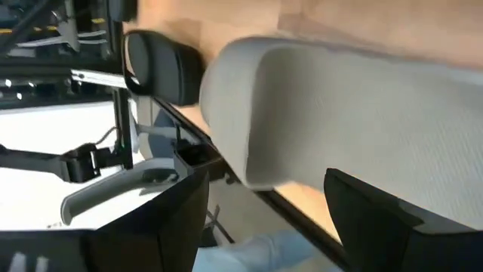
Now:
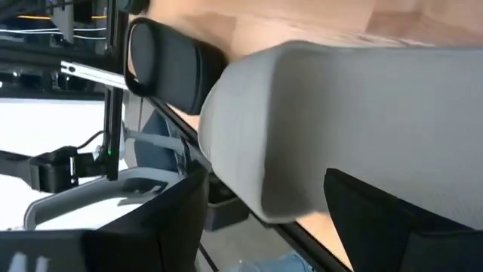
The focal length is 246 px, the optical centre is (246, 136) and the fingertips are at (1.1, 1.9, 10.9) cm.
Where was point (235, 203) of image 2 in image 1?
[214, 164]
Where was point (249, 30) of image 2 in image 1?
[211, 32]
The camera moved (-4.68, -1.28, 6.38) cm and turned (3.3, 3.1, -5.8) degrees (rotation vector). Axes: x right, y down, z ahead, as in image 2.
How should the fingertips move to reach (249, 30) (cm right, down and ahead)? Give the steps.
Same point in image 1: (211, 32)
Lens distortion: small
With the camera's turn undone = (211, 32) rotated by (-3.3, -3.1, 5.8) degrees = (208, 44)
Parallax in x = 208 - 249 = -41 px
Pixels from centre = 208 - 246 = -38 px
Depth = (focal length · move right - pixels from centre · move ahead) / parallax = (246 · (-4.68) - (-38) · 6.38) / (-41) = (-1151.28 - (-242.44)) / (-41) = -908.84 / (-41) = 22.2 cm
Right of the camera = (x - centre x) · depth / focal length = (249 - 246) · 22.2 / 246 = 0.3 cm
Down from the camera = (y - centre y) · depth / focal length = (30 - 136) · 22.2 / 246 = -9.6 cm
Offset = (right, down, depth) - fingertips = (0.3, -9.6, 22.2) - (1.1, 1.9, 10.9) = (-0.8, -11.5, 11.3) cm
Between the fingers? no
